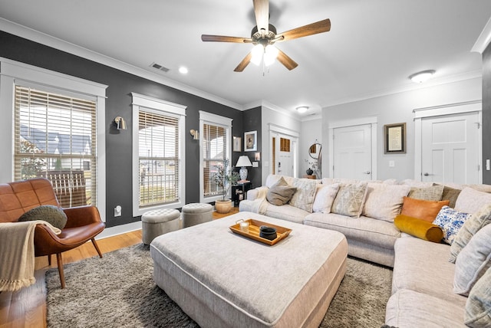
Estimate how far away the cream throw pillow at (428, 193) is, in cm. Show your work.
Opposite edges: (408, 193), (443, 193)
Physical size: about 37.0 cm
Apparent size = 443 - 408 = 35 px
Focal length: about 190 px
Depth = focal length * physical size / apparent size = 190 * 37.0 / 35 = 200.9 cm
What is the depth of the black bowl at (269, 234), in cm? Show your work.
Opposite edges: (259, 234), (277, 234)
Physical size: about 14.8 cm
Apparent size = 277 - 259 = 18 px
Depth = focal length * physical size / apparent size = 190 * 14.8 / 18 = 156.2 cm
